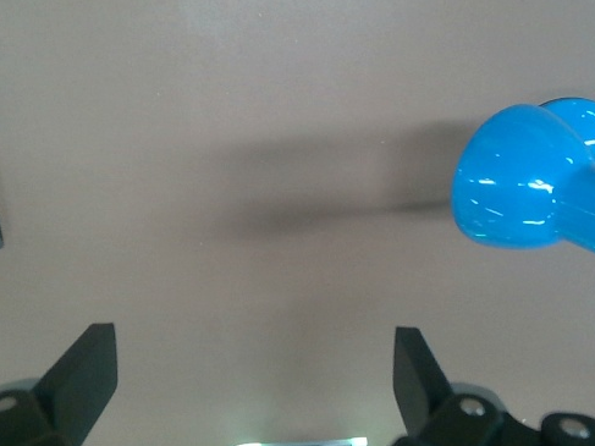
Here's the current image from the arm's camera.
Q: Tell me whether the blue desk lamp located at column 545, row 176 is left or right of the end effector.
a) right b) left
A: a
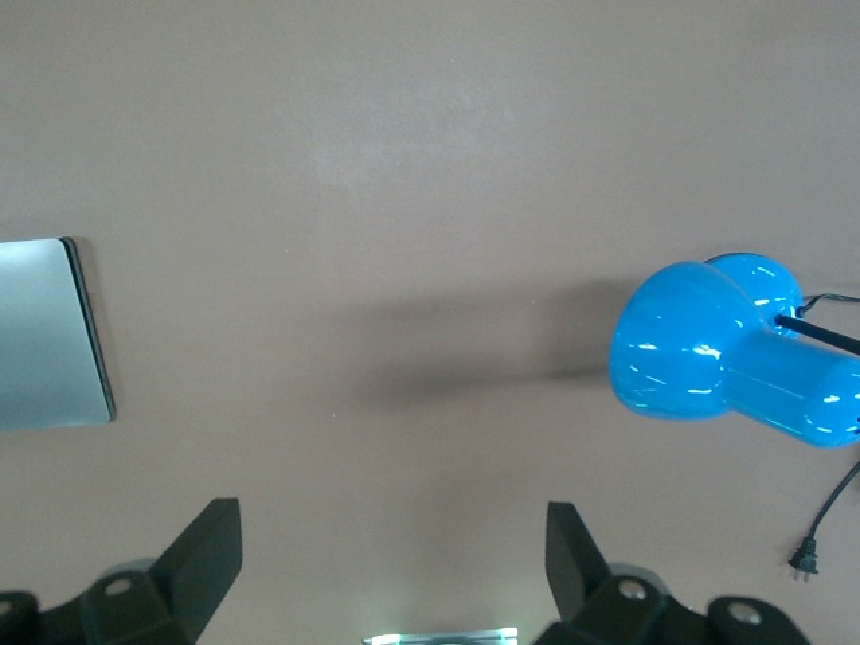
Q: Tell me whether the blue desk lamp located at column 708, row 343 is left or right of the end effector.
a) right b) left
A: a
